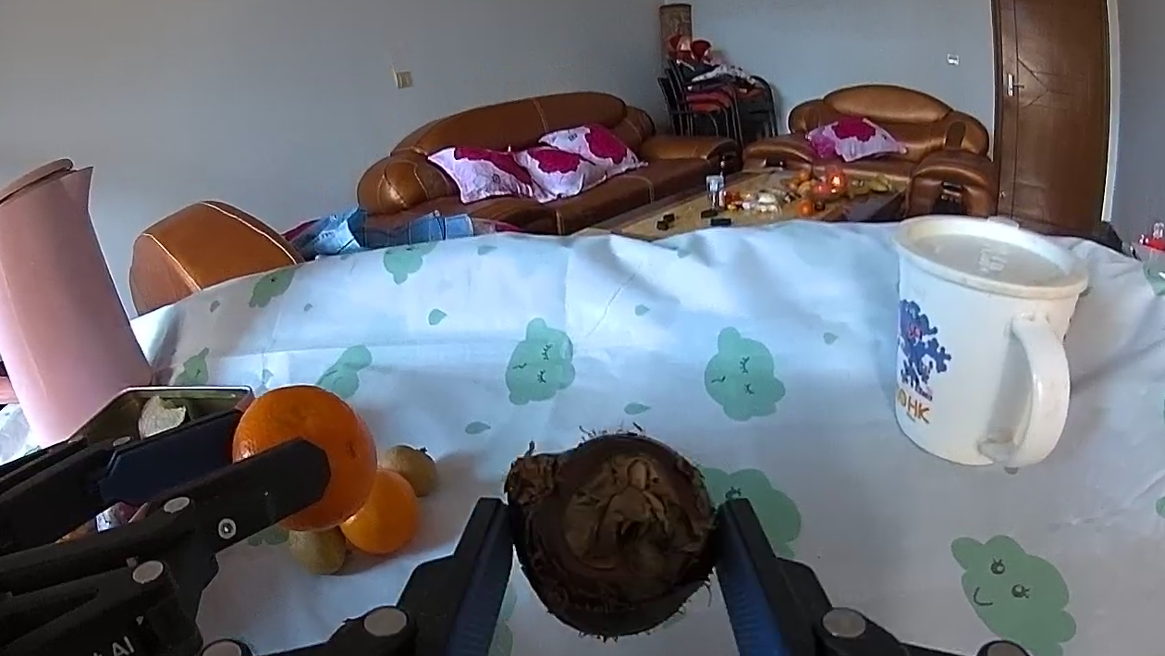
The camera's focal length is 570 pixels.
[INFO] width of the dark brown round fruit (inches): 1.6
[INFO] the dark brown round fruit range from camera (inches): 4.1
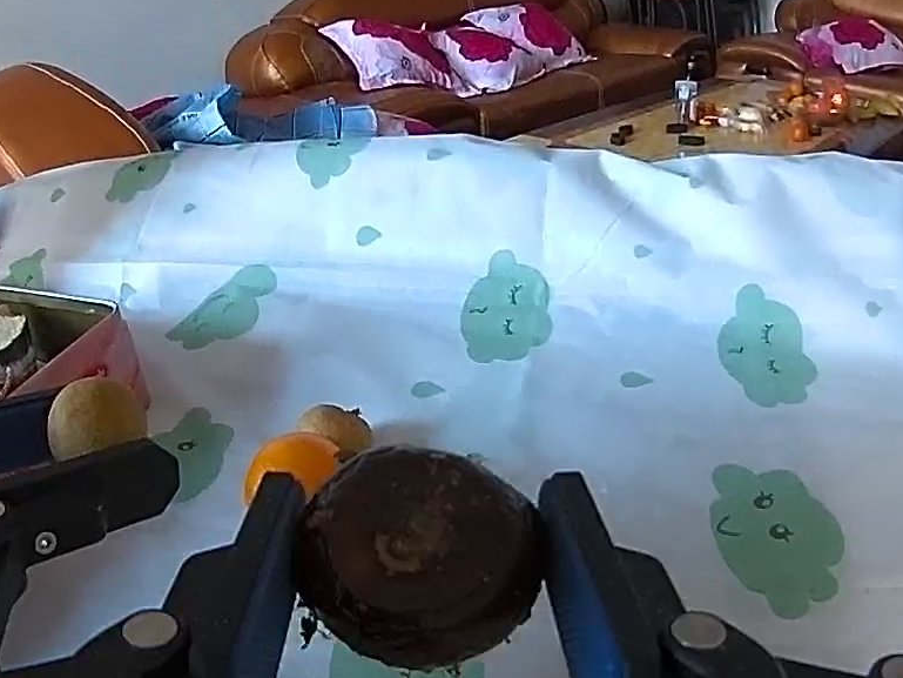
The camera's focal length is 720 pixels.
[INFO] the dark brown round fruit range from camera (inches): 4.0
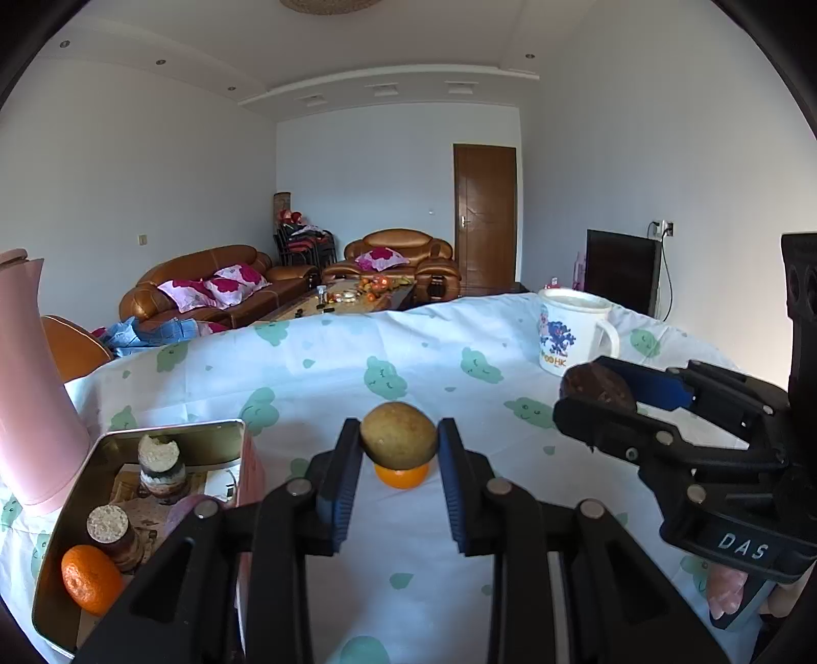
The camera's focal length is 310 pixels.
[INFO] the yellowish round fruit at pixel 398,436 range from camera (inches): 4.1
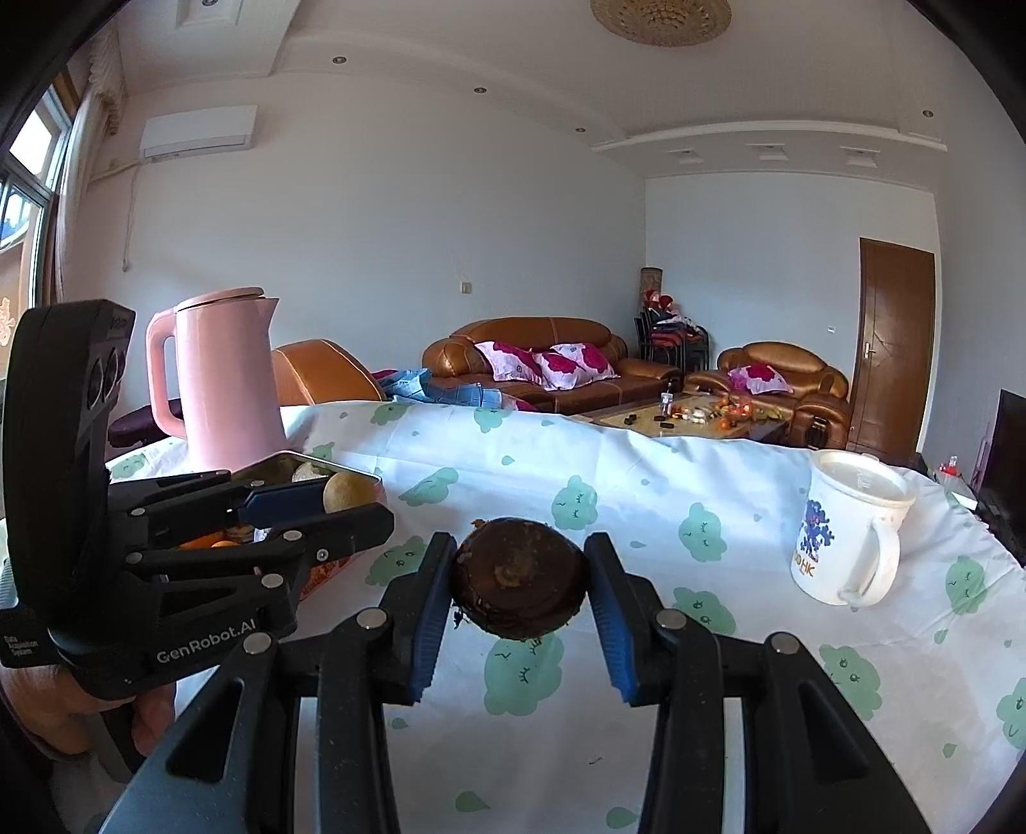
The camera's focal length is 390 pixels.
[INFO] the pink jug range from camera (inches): 14.2
